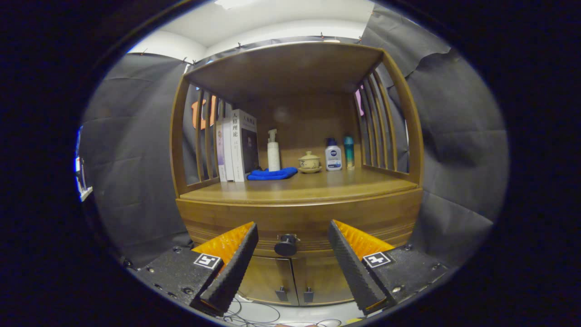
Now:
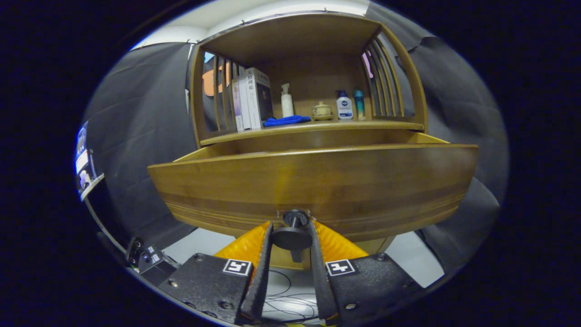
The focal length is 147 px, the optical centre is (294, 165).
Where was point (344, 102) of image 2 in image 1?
[333, 152]
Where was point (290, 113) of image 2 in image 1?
[276, 165]
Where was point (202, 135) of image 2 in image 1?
[180, 187]
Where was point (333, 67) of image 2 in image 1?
[324, 109]
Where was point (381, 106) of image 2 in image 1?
[372, 156]
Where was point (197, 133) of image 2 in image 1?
[175, 183]
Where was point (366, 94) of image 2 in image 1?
[357, 139]
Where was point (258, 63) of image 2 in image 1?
[245, 101]
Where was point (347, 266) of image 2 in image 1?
on the gripper
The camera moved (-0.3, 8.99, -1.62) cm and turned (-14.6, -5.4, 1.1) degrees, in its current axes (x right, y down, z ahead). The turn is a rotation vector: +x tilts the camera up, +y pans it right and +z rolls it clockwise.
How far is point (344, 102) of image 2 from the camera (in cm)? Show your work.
Same point in image 1: (333, 152)
Lens distortion: too large to triangulate
Depth ~ 49.7 cm
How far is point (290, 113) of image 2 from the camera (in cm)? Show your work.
Same point in image 1: (276, 165)
Lens distortion: too large to triangulate
Depth ~ 54.2 cm
